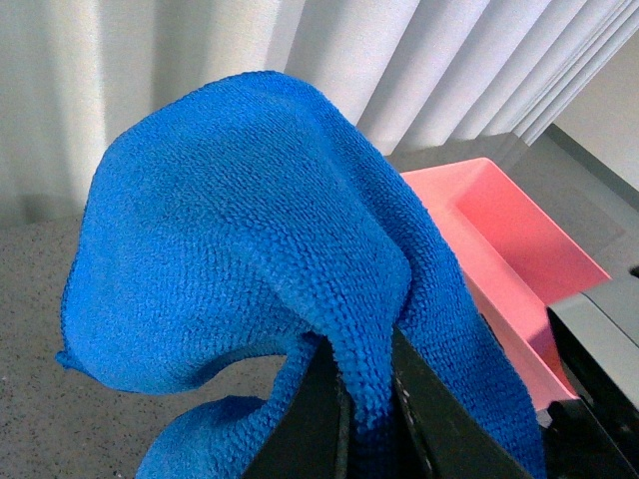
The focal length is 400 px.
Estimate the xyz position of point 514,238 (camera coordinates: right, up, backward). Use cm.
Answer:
(30.0, 1.1, -61.0)

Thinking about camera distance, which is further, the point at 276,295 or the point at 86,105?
the point at 86,105

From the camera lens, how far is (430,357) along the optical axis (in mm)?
101

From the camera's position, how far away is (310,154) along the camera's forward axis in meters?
0.110

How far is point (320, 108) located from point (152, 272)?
0.077 m

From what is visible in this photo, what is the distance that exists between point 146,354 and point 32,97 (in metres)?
0.379

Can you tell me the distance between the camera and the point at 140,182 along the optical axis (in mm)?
117

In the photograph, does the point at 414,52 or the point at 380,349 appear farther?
the point at 414,52

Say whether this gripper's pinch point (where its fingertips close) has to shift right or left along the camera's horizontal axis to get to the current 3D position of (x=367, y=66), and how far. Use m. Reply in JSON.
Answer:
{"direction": "right", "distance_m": 0.056}

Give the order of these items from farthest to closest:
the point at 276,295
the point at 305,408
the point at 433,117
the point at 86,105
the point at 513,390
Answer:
the point at 433,117 → the point at 86,105 → the point at 513,390 → the point at 276,295 → the point at 305,408

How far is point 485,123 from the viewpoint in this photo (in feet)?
2.839

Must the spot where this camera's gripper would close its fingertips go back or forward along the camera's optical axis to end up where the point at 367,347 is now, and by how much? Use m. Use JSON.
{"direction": "back", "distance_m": 0.027}

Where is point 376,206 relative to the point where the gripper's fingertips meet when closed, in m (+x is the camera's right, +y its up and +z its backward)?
(0.008, 0.033, -0.018)

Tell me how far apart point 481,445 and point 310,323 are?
1.48 inches

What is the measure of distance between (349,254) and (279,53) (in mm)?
393

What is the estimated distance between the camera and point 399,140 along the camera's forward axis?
728mm

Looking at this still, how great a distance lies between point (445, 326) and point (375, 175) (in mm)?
50

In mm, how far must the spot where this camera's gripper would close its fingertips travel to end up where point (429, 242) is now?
34

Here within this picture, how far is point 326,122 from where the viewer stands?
0.133m

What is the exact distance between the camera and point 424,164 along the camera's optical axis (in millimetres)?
784

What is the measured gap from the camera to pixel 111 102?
362mm

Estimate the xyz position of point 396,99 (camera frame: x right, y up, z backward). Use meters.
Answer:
(0.124, 0.234, -0.637)

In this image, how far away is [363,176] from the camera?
12.4 cm

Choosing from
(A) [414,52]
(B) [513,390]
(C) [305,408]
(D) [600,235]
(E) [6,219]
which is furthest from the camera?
(D) [600,235]

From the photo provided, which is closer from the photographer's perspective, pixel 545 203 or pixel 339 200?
pixel 339 200

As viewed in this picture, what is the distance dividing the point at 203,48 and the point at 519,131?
0.891 m

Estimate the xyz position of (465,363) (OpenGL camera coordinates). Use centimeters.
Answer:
(3.9, -3.2, -10.6)
